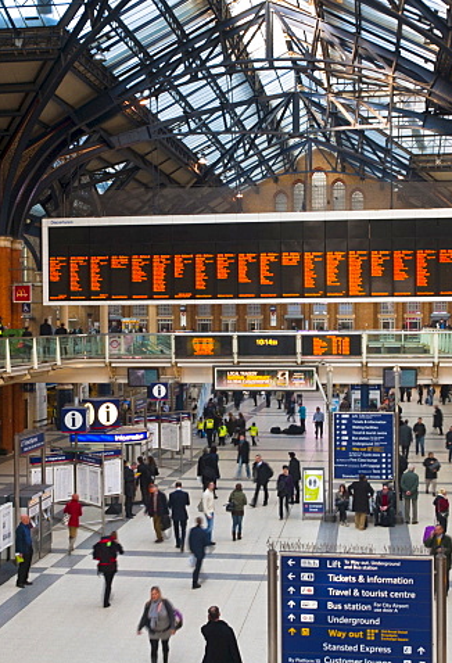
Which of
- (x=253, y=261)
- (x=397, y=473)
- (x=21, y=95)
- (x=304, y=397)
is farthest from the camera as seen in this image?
(x=304, y=397)

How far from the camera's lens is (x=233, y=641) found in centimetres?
980

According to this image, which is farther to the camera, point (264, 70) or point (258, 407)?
point (258, 407)

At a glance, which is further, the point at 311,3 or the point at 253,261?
the point at 311,3

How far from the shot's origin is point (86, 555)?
1832cm

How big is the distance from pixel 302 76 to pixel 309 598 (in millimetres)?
39662

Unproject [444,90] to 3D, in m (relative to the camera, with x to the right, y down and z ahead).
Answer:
(7.52, -8.30, 31.58)

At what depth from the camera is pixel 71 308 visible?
4980 centimetres

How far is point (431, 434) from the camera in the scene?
37459 mm

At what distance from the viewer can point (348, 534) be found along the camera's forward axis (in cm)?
1905

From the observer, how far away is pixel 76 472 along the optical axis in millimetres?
20467

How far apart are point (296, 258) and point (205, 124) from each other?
2085 centimetres

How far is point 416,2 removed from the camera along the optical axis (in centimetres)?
2597

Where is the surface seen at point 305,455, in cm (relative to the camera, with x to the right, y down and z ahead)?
(265, 413, 3058)

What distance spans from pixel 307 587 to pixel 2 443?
86.0 feet

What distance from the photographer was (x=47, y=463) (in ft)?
66.3

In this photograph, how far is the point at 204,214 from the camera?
2699 cm

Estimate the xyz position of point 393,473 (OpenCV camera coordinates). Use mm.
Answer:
(3781, 3216, 20831)

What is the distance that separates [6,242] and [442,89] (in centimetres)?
1634

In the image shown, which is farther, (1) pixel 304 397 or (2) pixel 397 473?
(1) pixel 304 397

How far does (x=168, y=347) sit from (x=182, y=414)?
2388 millimetres

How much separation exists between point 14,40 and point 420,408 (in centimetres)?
2938

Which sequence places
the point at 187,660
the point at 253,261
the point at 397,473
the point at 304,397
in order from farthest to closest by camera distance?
the point at 304,397, the point at 253,261, the point at 397,473, the point at 187,660
